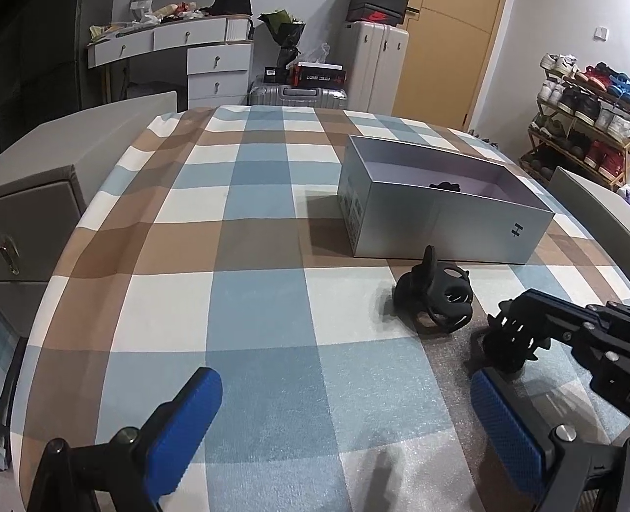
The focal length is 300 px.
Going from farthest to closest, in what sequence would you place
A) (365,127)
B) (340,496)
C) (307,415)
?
(365,127)
(307,415)
(340,496)

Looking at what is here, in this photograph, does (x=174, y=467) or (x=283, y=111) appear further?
(x=283, y=111)

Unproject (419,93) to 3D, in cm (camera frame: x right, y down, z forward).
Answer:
(77.0, -128.8, 201.1)

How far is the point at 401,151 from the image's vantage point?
269 mm

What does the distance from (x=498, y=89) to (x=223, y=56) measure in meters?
2.019

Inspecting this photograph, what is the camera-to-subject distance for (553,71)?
1.051 metres

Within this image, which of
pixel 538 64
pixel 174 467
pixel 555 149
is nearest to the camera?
pixel 174 467

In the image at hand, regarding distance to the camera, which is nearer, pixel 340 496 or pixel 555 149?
pixel 340 496

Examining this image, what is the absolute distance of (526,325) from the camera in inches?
5.60

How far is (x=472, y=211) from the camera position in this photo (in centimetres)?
20.4

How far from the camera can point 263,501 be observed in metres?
0.098

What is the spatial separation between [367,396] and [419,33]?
7.864 feet

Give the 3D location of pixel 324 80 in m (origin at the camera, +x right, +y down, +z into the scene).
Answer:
(0.023, -0.852, 1.283)

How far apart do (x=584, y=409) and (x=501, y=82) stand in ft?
8.475

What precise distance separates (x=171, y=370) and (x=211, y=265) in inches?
3.28

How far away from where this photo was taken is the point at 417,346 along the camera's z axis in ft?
0.558

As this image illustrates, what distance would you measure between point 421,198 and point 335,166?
0.598 ft

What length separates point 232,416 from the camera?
12.9 centimetres

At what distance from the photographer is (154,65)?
1503 mm

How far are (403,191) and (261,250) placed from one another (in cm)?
11.0

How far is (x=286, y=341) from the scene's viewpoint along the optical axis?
16.6cm

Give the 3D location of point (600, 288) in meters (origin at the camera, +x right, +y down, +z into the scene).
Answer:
(0.342, 0.028, 0.241)
